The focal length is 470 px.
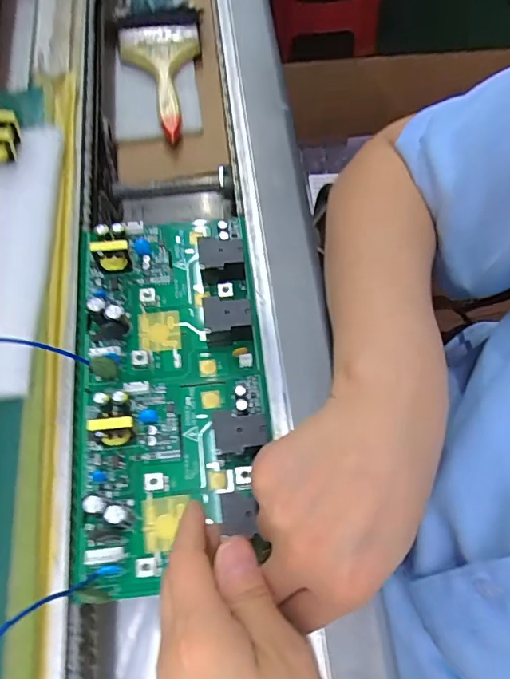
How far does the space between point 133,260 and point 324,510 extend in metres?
0.236

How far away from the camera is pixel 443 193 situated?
28.4 cm

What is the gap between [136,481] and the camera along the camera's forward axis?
276mm

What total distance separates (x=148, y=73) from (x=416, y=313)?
0.517 meters

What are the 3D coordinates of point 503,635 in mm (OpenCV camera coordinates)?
(117, 140, 208)

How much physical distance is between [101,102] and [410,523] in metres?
0.483

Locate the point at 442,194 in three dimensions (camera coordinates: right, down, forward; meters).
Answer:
(0.105, -0.078, 0.285)

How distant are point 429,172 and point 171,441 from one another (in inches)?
8.54

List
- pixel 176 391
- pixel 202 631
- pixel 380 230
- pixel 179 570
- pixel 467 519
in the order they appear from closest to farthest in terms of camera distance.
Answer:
pixel 202 631, pixel 179 570, pixel 467 519, pixel 380 230, pixel 176 391

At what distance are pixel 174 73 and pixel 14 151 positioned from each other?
0.286 m

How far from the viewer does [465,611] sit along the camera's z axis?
0.221 m

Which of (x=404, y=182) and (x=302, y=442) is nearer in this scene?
(x=302, y=442)

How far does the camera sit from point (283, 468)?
0.657ft

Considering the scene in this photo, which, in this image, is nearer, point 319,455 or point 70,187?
point 319,455

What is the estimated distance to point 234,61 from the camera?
453 millimetres

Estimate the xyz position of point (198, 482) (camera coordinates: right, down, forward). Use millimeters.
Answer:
(-34, 88, 277)

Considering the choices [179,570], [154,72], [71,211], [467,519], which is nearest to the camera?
[179,570]

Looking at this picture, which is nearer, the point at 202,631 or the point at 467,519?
the point at 202,631

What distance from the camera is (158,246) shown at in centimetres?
36.6

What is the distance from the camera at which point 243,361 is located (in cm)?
31.7

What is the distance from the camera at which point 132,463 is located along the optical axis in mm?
281

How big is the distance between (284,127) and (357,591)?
35.6 cm

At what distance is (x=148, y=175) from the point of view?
1.899ft
